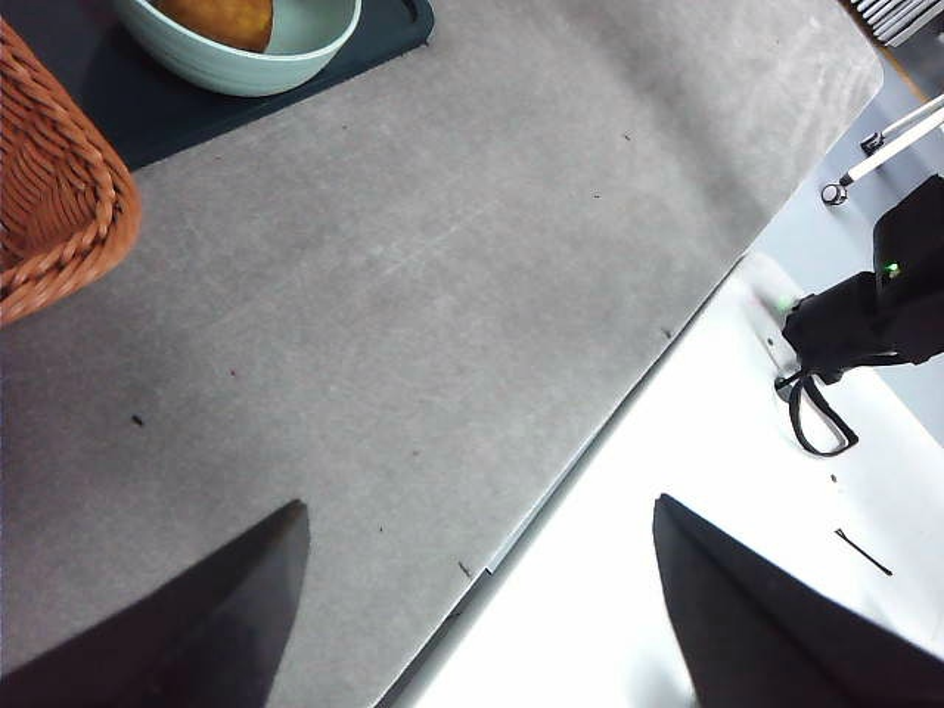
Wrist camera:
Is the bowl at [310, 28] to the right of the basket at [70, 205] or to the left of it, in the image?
right
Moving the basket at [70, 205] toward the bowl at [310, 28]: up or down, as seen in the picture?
up
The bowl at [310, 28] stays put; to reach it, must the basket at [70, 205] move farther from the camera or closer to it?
farther
